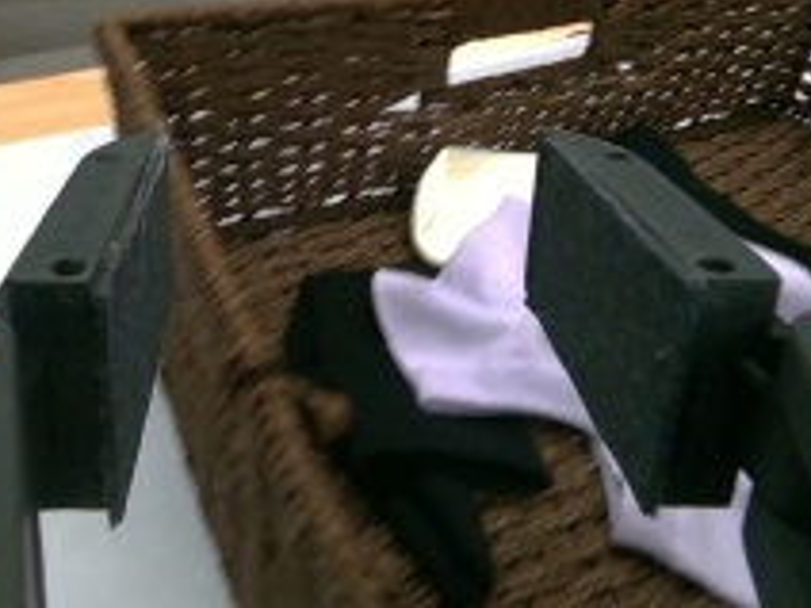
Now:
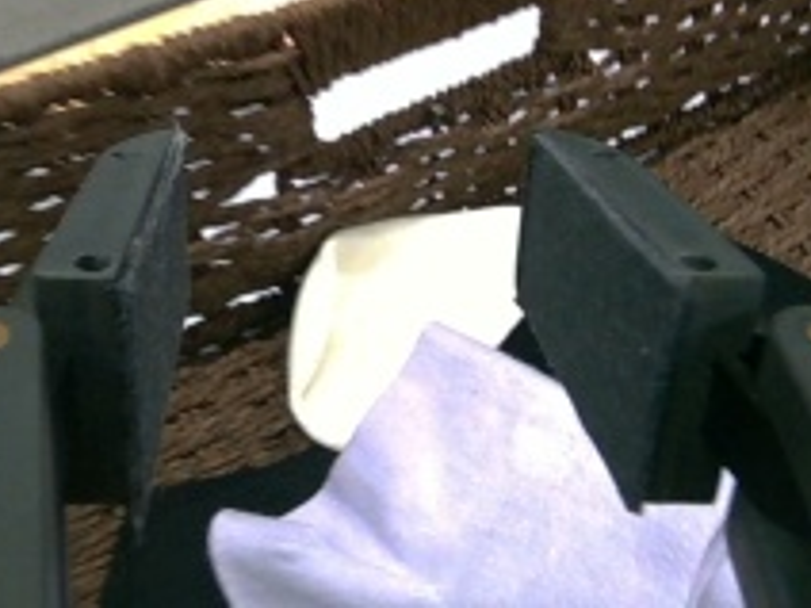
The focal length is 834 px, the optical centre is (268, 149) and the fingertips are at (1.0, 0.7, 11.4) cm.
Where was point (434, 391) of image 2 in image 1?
[510, 227]
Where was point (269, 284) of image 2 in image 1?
[394, 181]
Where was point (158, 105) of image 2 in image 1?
[370, 29]
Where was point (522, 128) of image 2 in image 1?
[570, 102]
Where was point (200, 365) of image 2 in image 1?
[345, 223]
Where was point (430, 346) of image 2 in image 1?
[508, 204]
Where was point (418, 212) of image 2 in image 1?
[498, 149]
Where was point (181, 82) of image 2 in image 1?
[385, 18]
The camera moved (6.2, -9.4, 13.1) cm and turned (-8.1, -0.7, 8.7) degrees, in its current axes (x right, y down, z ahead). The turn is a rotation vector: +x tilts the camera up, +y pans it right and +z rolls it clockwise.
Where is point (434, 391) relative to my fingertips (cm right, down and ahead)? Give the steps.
Match in image 1: (510, 227)
Lens distortion: small
With the camera's turn undone = (510, 227) rotated by (8.1, 0.7, -8.7) degrees = (521, 71)
Parallax in y = 71 - 391 = -320 px
Pixels from centre = 71 - 149 = -78 px
Depth = (focal length × move down - pixels from centre × move ahead) / parallax = (834 × (-9.4) - (-78) × 13.1) / (-320) = (-7839.6 - (-1021.8)) / (-320) = -6817.8 / (-320) = 21.3 cm
Right of the camera = (x - centre x) × depth / focal length = (434 - 268) × 21.3 / 834 = 4.2 cm
Down from the camera = (y - centre y) × depth / focal length = (391 - 149) × 21.3 / 834 = 6.2 cm
From the fingertips = (right, down, depth) - fingertips = (4.2, 6.2, 21.3) - (1.0, 0.7, 11.4) = (3.2, 5.5, 9.9) cm
Would the fingertips close on that exact spot? no
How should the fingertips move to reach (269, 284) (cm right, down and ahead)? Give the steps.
Match in image 1: (394, 181)
Lens distortion: small
With the camera's turn undone = (394, 181) rotated by (8.1, 0.7, -8.7) degrees = (400, 43)
Parallax in y = 43 - 284 = -241 px
Pixels from centre = 43 - 149 = -106 px
Depth = (focal length × move down - pixels from centre × move ahead) / parallax = (834 × (-9.4) - (-106) × 13.1) / (-241) = (-7839.6 - (-1388.6)) / (-241) = -6451 / (-241) = 26.8 cm
Right of the camera = (x - centre x) × depth / focal length = (269 - 268) × 26.8 / 834 = 0.0 cm
Down from the camera = (y - centre y) × depth / focal length = (284 - 149) × 26.8 / 834 = 4.3 cm
From the fingertips = (right, down, depth) - fingertips = (0.0, 4.3, 26.8) - (1.0, 0.7, 11.4) = (-1.0, 3.6, 15.4) cm
Would the fingertips close on that exact spot? no
